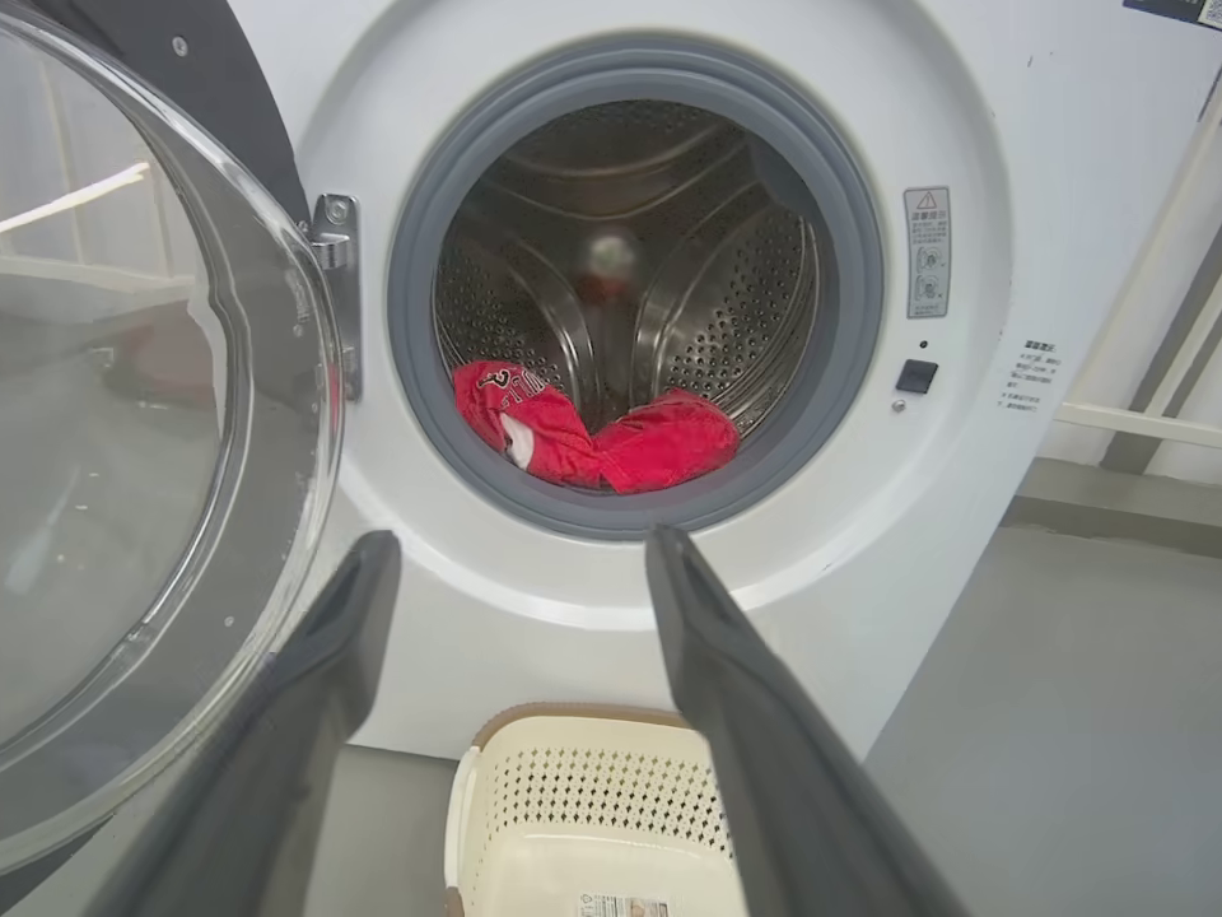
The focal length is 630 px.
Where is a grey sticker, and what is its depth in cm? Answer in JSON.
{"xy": [926, 254], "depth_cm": 37.5}
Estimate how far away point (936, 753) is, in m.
0.685
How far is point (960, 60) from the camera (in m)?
0.316
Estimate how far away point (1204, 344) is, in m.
1.095
